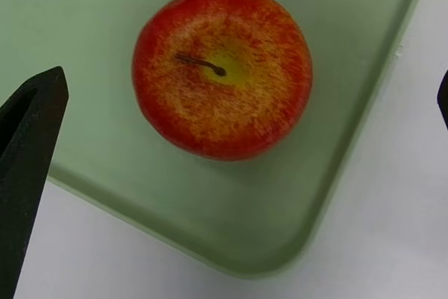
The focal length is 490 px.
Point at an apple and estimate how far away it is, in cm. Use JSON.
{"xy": [223, 59], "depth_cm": 19.9}
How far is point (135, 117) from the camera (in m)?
0.27
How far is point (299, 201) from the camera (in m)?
0.25
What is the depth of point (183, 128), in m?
0.20
